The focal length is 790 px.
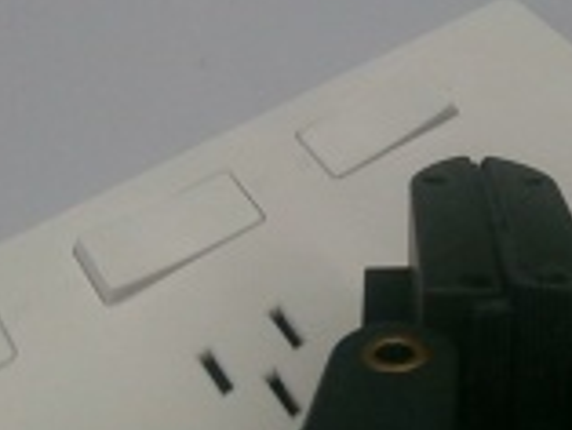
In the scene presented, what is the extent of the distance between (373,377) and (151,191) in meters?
0.088

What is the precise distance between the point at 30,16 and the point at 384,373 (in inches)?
6.98

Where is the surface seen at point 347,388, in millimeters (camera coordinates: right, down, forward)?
(5, 14, 66)

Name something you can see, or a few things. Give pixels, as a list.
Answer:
- white power strip (347, 286)

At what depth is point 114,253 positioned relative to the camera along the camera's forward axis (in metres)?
0.138

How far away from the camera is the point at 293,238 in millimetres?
139

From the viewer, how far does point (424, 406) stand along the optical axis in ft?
0.207

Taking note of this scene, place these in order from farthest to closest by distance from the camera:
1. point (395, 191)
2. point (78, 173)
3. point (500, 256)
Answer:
1. point (78, 173)
2. point (395, 191)
3. point (500, 256)

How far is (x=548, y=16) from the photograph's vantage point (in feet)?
0.683

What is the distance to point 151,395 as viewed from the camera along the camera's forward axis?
0.409 feet

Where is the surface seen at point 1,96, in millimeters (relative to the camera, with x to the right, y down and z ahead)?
(-67, -29, 198)

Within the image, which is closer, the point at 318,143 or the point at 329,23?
the point at 318,143

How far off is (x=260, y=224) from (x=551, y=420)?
3.03 inches

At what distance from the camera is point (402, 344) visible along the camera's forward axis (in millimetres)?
72

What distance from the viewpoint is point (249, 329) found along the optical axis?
0.130m

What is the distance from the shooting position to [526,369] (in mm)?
73

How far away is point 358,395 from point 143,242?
0.263 ft
